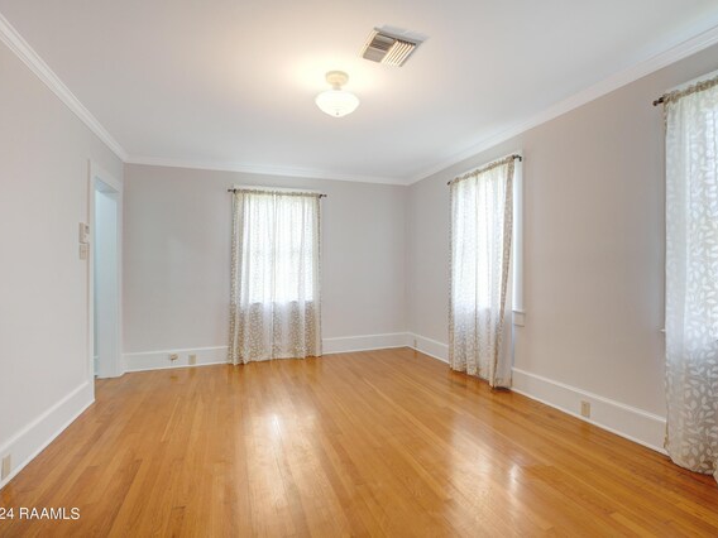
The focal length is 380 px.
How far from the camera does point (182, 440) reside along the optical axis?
294 cm

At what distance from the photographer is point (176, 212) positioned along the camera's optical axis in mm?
5162

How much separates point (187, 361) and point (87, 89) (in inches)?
133

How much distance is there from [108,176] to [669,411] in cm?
550

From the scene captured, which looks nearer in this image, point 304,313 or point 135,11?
point 135,11

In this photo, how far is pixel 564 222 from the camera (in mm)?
3352

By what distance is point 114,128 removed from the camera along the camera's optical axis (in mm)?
3988

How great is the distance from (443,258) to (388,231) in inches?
48.7

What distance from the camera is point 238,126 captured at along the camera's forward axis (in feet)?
13.0

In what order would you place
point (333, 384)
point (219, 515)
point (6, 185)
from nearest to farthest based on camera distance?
point (219, 515)
point (6, 185)
point (333, 384)

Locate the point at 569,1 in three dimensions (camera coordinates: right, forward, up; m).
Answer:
(1.17, 2.05, 1.49)

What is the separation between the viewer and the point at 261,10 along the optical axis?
85.3 inches

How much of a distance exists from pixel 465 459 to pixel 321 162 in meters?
4.13

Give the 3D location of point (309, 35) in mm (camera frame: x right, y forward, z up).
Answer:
(-312, 2397, 1479)

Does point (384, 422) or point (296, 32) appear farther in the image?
point (384, 422)

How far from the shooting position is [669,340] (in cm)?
242

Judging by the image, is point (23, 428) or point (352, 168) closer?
point (23, 428)

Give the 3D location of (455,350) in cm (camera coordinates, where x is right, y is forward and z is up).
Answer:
(122, 467, -102)

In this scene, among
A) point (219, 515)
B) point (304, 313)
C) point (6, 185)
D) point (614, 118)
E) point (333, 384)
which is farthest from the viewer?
point (304, 313)

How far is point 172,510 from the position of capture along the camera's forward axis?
2072mm

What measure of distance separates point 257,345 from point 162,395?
4.99 ft

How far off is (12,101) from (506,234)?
4.07 m

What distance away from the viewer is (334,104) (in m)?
2.88
